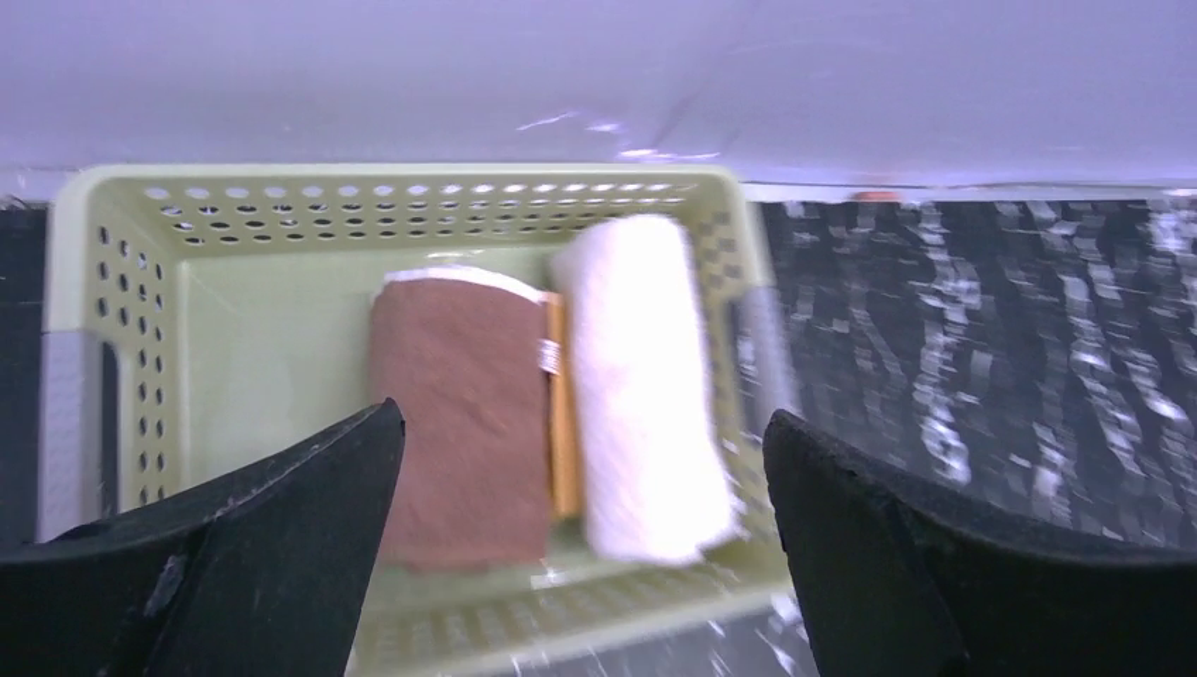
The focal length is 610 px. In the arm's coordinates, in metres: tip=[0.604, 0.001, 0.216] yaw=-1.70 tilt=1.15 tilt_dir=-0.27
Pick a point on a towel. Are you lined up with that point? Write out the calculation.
Towel: pixel (654, 473)
Going straight down, the gripper lands at: (501, 458)
Offset right in the picture ≈ 0.072 m
Offset up in the picture ≈ -0.005 m
Picture right, in the arm's axes = (cos(yaw), sin(yaw)) = (cos(-1.70), sin(-1.70)) = (-0.129, -0.992)
Picture up, in the arm's axes = (-sin(yaw), cos(yaw)) = (0.992, -0.129)
Move = offset right × picture right + offset up × picture up = 0.072 × (-0.129, -0.992) + (-0.005) × (0.992, -0.129) = (-0.014, -0.071) m
Target = tip + move = (0.604, 0.001) + (-0.014, -0.071) = (0.590, -0.070) m
Length of the move = √((-0.014)² + (-0.071)²) = 0.072 m
Lined up (within 0.02 m)? 0.072 ≥ 0.02, so no
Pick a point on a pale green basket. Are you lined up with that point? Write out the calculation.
Pale green basket: pixel (222, 261)
Going straight down, the gripper lands at: (501, 458)
Offset right in the picture ≈ -0.136 m
Offset up in the picture ≈ 0.096 m
Picture right, in the arm's axes = (cos(yaw), sin(yaw)) = (cos(-1.70), sin(-1.70)) = (-0.129, -0.992)
Picture up, in the arm's axes = (-sin(yaw), cos(yaw)) = (0.992, -0.129)
Move = offset right × picture right + offset up × picture up = -0.136 × (-0.129, -0.992) + 0.096 × (0.992, -0.129) = (0.113, 0.123) m
Target = tip + move = (0.604, 0.001) + (0.113, 0.123) = (0.717, 0.124) m
Length of the move = √(0.113² + 0.123²) = 0.167 m
Lined up (within 0.02 m)? 0.167 ≥ 0.02, so no
